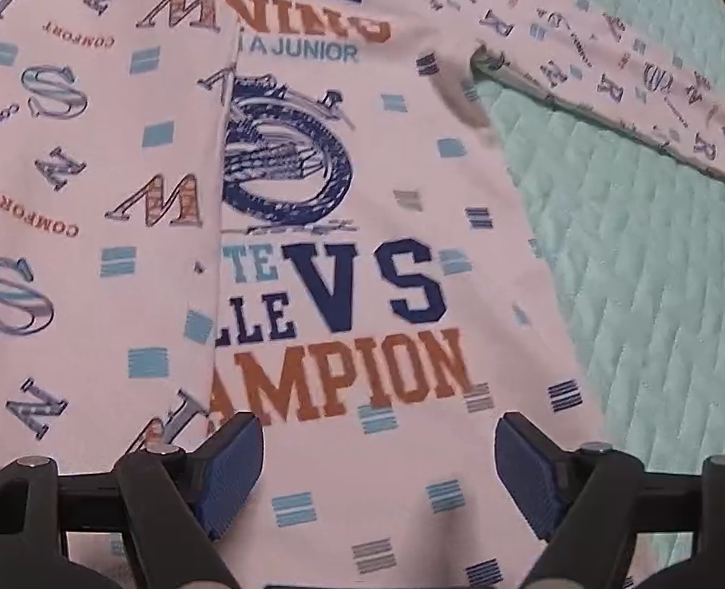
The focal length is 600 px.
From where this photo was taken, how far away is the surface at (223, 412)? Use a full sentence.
Measured from the camera, the surface at (223, 412) is 177 millimetres away.
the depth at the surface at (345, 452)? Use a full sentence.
The camera is separated from the surface at (345, 452) by 185 millimetres.
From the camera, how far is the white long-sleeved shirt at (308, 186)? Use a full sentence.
Relative to the camera, the white long-sleeved shirt at (308, 186) sits at a depth of 222 millimetres.
